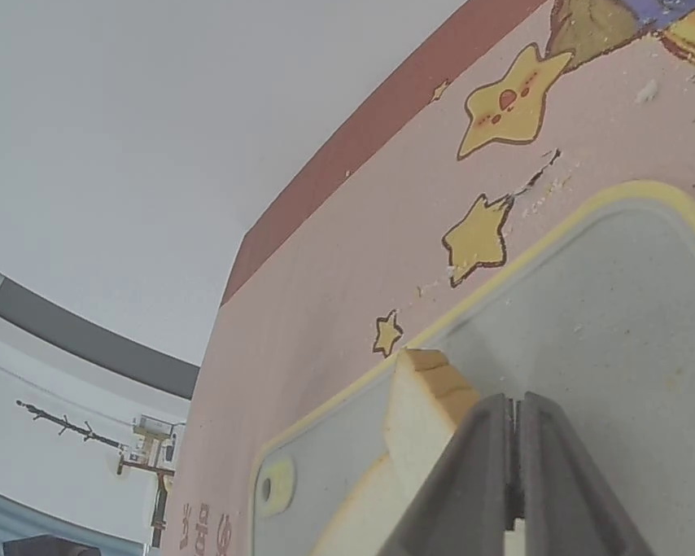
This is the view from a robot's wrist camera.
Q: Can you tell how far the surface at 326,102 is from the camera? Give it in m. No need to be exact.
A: 0.38 m
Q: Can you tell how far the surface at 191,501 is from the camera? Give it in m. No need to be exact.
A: 0.38 m
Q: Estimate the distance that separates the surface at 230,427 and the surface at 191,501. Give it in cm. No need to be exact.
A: 11 cm
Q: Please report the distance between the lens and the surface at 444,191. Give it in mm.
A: 179 mm
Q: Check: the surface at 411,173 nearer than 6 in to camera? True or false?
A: false
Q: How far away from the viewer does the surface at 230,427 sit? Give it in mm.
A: 333 mm
